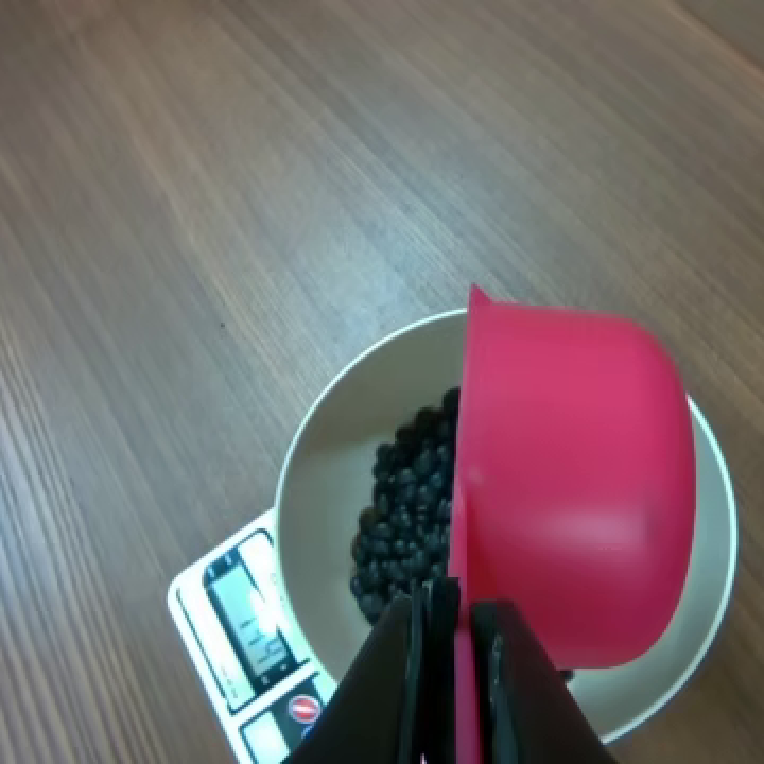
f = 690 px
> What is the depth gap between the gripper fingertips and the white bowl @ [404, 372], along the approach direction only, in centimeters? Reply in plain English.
The remaining forward travel before the fingers are even with the white bowl @ [404, 372] is 20.0 cm.
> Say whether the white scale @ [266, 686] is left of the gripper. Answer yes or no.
Yes
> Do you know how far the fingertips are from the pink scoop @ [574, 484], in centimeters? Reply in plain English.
Measured from the fingertips, the pink scoop @ [574, 484] is 4.4 cm away.
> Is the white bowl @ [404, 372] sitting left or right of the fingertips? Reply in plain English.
In the photo, the white bowl @ [404, 372] is found to the left of the gripper.
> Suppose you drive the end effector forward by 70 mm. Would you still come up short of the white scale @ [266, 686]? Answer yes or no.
Yes
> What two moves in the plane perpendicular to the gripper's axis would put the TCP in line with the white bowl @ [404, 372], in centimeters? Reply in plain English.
In gripper coordinates, pointing the fingers straight at the white bowl @ [404, 372] calls for a shift of 2.3 cm to the left and 4.9 cm down.
